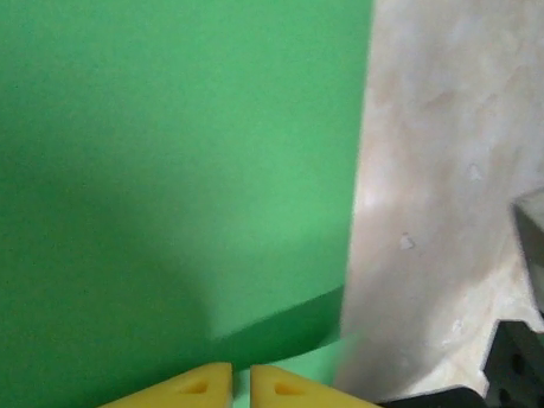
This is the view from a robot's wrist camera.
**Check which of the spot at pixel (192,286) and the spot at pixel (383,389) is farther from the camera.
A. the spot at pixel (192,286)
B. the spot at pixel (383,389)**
B. the spot at pixel (383,389)

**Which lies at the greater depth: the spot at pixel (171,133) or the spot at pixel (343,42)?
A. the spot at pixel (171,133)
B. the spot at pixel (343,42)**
B. the spot at pixel (343,42)

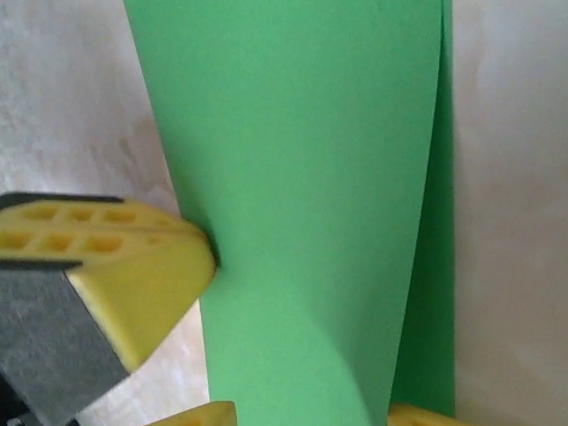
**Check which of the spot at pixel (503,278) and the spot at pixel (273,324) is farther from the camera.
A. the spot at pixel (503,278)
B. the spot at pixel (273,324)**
B. the spot at pixel (273,324)

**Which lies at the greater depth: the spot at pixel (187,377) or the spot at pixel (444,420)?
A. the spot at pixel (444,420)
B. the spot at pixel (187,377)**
B. the spot at pixel (187,377)

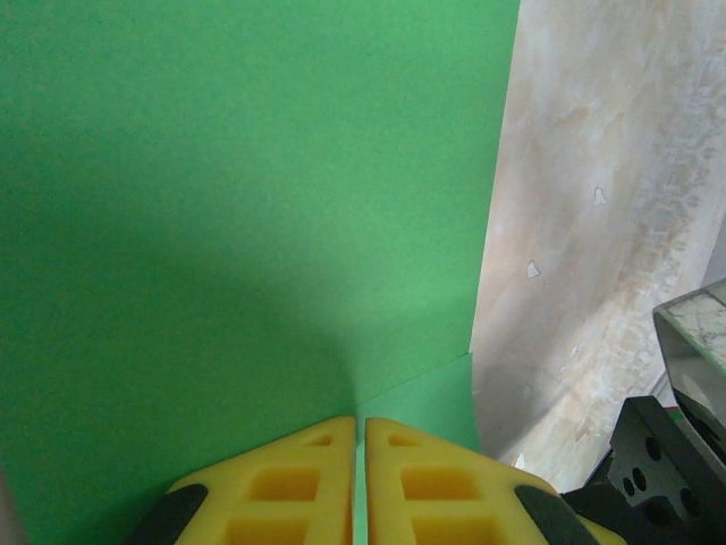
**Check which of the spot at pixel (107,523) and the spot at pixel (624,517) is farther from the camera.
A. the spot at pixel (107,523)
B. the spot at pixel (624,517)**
B. the spot at pixel (624,517)

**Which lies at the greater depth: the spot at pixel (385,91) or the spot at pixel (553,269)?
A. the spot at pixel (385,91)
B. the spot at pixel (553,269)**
B. the spot at pixel (553,269)

